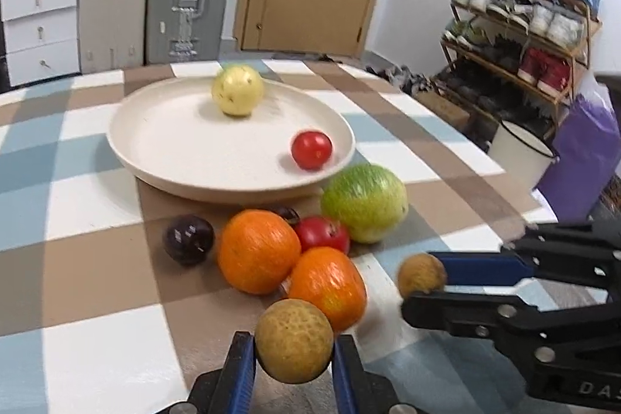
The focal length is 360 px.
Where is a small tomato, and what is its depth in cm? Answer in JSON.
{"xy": [311, 150], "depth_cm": 33.6}
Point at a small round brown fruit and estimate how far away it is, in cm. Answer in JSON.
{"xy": [294, 341], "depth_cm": 11.0}
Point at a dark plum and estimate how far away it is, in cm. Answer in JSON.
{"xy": [188, 240], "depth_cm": 23.9}
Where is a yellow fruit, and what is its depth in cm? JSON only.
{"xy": [238, 91], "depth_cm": 37.8}
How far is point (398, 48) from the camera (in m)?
2.510
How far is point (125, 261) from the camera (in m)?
0.243
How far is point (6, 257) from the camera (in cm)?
21.9
